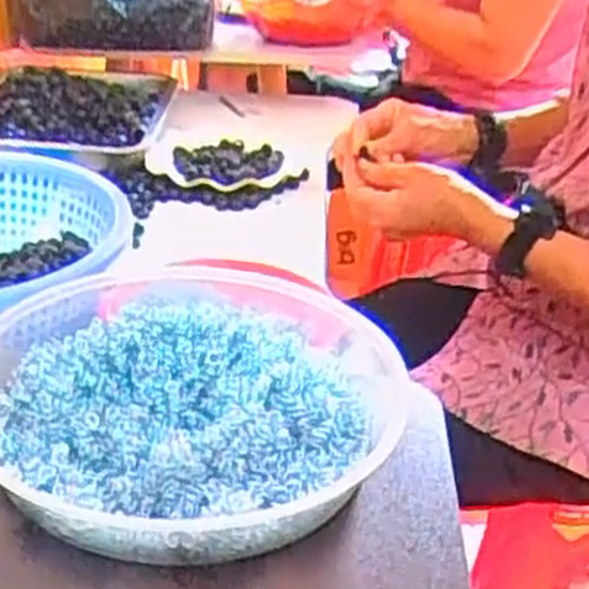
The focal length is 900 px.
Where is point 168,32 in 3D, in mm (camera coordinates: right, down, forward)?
(-178, -362, 1302)

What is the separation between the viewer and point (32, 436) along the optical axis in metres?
0.438

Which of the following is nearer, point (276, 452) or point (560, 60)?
point (276, 452)

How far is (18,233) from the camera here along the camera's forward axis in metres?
0.817

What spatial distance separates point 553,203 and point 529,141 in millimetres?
142

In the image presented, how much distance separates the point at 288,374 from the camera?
0.477 m

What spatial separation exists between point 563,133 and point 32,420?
0.616 m

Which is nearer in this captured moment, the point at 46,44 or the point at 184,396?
the point at 184,396

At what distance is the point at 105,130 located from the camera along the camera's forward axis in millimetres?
1124

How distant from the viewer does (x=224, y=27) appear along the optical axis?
4.158 ft

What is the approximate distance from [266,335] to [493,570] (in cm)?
59.8

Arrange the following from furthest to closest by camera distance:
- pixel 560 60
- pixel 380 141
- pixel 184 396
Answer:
1. pixel 560 60
2. pixel 380 141
3. pixel 184 396

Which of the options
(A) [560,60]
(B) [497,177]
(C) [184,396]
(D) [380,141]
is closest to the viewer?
(C) [184,396]

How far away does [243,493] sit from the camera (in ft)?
1.331

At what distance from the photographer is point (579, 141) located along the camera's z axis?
857 millimetres

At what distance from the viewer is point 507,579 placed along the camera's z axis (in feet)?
3.276

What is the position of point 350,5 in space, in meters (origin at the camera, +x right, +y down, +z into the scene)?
(0.066, -0.362, 1.216)

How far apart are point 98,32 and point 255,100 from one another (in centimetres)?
23.7

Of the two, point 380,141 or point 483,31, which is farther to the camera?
point 483,31

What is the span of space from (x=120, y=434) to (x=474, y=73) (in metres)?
1.089

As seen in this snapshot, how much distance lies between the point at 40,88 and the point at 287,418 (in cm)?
80.9

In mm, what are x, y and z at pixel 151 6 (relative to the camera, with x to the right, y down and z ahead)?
(-190, -373, 1219)

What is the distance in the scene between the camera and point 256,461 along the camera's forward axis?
42.5 cm
